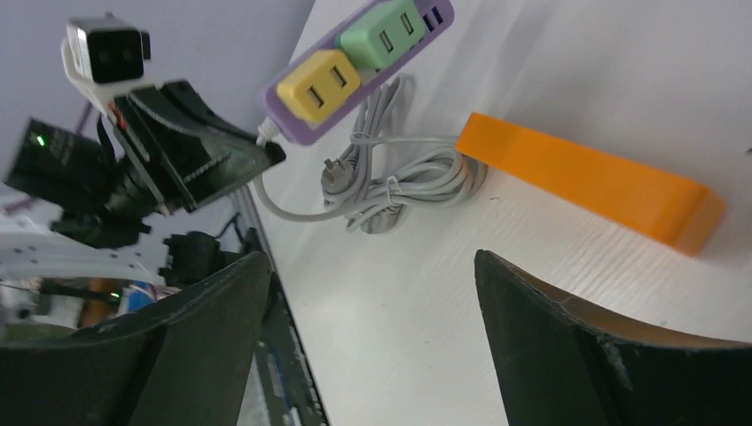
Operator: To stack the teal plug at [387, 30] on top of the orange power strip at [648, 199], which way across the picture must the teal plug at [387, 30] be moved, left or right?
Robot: Right.
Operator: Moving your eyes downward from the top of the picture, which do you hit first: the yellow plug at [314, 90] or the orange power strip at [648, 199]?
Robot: The yellow plug.
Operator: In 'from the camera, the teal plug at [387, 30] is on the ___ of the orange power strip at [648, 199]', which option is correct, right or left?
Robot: Left.
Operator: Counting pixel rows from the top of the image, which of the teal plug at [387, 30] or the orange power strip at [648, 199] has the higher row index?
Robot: The orange power strip.
